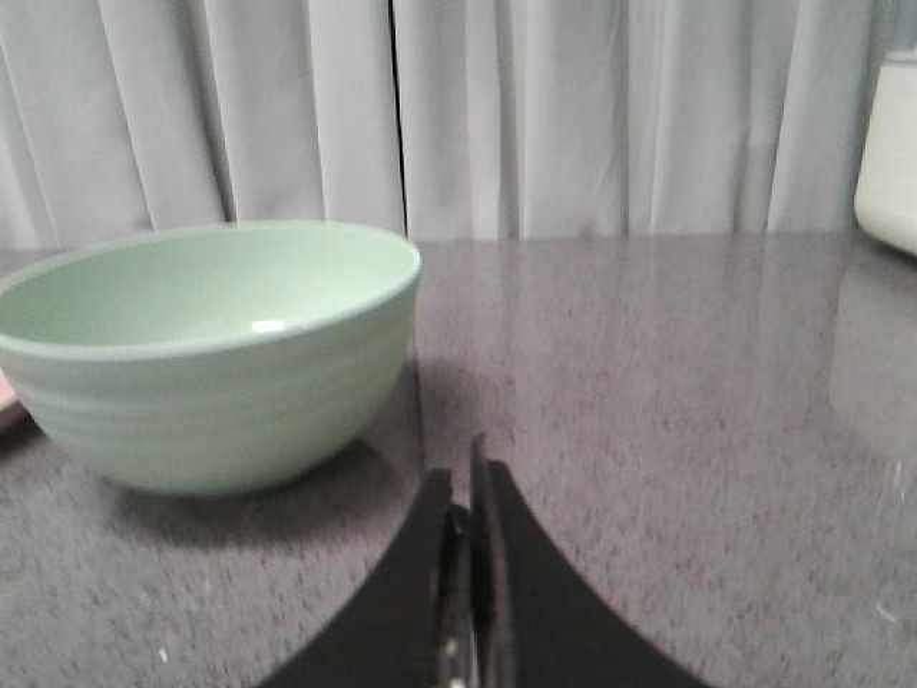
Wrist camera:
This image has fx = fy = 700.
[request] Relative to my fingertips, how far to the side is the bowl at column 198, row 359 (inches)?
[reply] 3.8 in left to line up with the bowl at column 198, row 359.
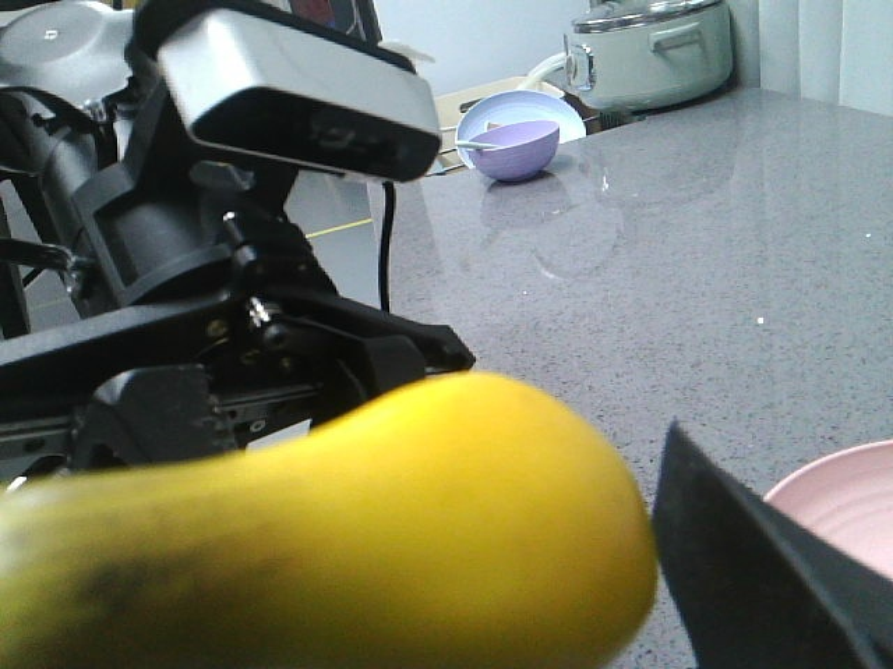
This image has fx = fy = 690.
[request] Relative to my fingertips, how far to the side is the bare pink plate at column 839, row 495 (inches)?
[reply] 7.1 in right to line up with the bare pink plate at column 839, row 495.
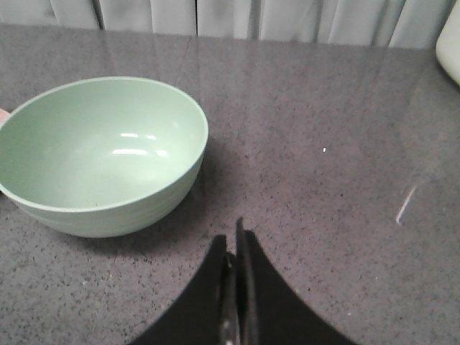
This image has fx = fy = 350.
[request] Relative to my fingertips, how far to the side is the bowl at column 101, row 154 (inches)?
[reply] 6.1 in left to line up with the bowl at column 101, row 154.
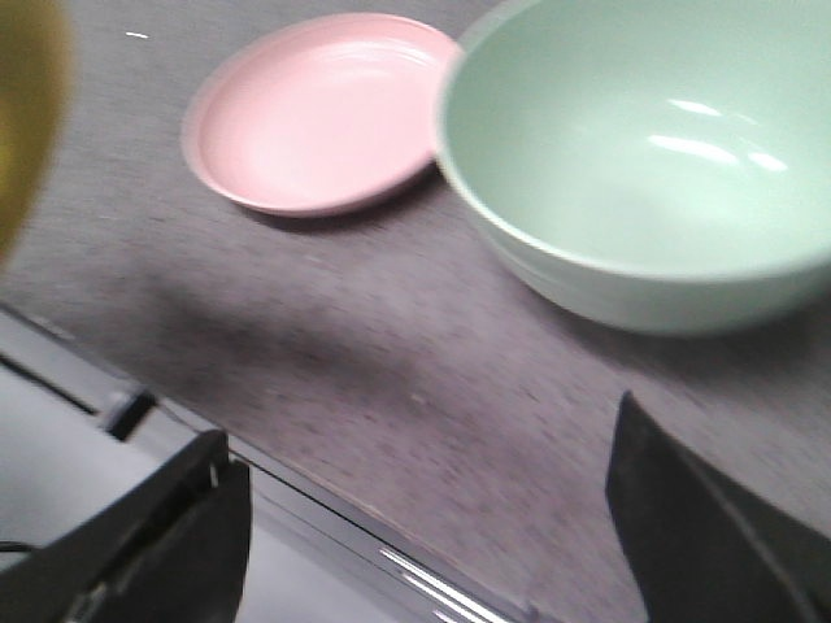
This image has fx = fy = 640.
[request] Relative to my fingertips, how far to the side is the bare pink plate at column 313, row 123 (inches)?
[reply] 2.9 in left to line up with the bare pink plate at column 313, row 123.
